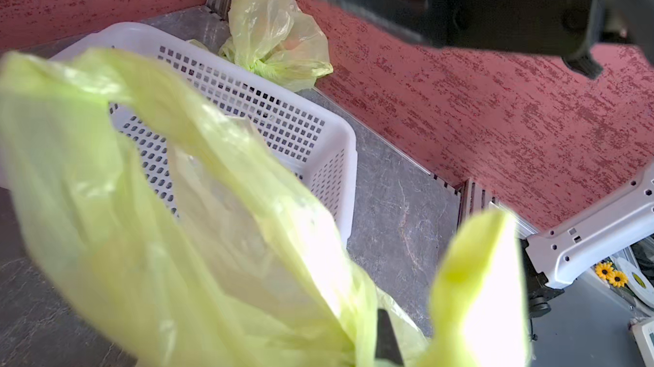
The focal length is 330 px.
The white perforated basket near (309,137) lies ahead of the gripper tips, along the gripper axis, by 16 inches.
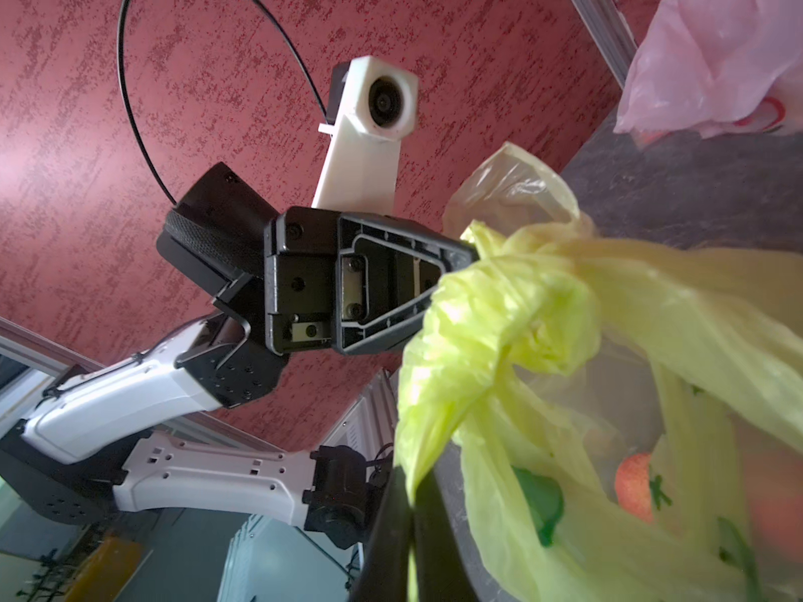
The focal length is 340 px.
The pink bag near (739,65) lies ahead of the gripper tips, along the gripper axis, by 11 inches.
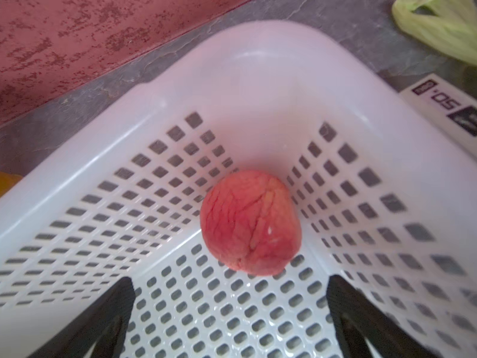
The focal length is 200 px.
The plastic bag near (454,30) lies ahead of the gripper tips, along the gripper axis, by 4 inches.
